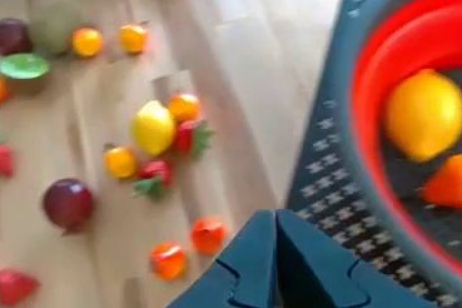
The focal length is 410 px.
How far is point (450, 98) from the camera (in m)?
0.22
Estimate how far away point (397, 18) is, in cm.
21.6
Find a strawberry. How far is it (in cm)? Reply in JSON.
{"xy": [192, 137], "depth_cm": 39.5}
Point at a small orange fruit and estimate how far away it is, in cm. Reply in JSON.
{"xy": [130, 33], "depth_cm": 45.8}
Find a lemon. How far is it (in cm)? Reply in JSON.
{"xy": [426, 105], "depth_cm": 22.2}
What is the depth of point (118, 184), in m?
0.41
